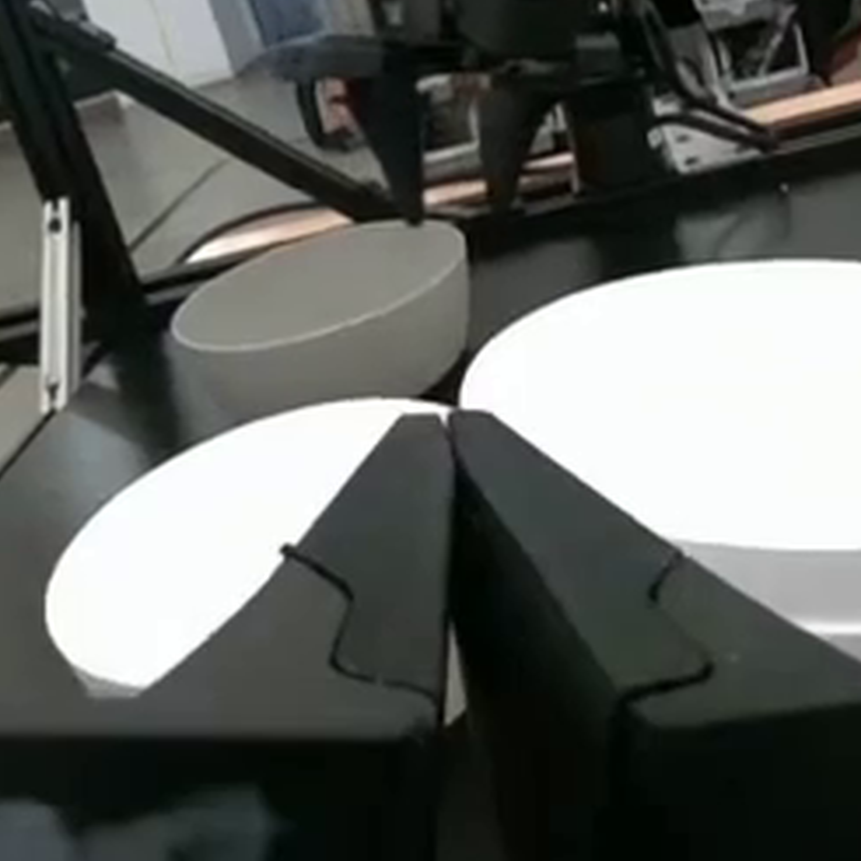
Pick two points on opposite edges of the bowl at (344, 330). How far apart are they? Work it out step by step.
Actual size ≈ 16.1 cm
Edges: (176, 339), (468, 301)
Apparent size = √((468 - 176)² + (339 - 301)²) = 294 px
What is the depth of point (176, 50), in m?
5.548
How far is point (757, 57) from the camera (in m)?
2.796
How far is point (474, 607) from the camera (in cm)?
8.7
